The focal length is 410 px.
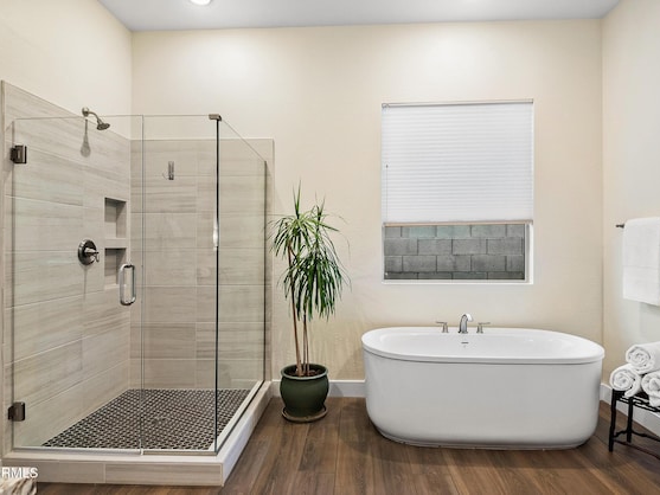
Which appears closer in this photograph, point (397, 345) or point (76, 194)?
point (76, 194)

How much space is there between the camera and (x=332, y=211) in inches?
121

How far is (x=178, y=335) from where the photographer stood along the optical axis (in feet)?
7.13

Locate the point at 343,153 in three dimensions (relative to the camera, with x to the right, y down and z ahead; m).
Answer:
(0.10, -0.72, 3.08)

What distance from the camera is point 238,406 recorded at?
247cm

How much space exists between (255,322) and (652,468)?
238 cm

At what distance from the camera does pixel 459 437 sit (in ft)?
7.34

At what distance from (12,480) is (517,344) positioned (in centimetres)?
278

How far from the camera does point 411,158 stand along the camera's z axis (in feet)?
10.2

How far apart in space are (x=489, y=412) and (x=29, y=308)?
248 cm

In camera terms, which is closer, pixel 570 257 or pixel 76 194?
pixel 76 194

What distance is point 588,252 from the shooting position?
2.98m

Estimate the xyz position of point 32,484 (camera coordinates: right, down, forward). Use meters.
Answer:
(-1.04, 0.83, 1.43)

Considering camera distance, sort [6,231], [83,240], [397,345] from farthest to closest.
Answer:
[397,345]
[83,240]
[6,231]

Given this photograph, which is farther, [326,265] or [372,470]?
[326,265]

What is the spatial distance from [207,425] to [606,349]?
2784 mm

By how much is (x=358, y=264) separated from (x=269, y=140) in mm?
1169

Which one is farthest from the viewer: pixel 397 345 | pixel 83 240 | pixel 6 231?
pixel 397 345

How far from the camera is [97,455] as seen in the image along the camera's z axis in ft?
6.61

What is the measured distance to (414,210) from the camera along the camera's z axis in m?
3.10

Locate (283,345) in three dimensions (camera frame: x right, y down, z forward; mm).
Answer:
(-353, 748, 3103)

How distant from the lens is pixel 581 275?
2987mm

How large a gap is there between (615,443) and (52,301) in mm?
3255
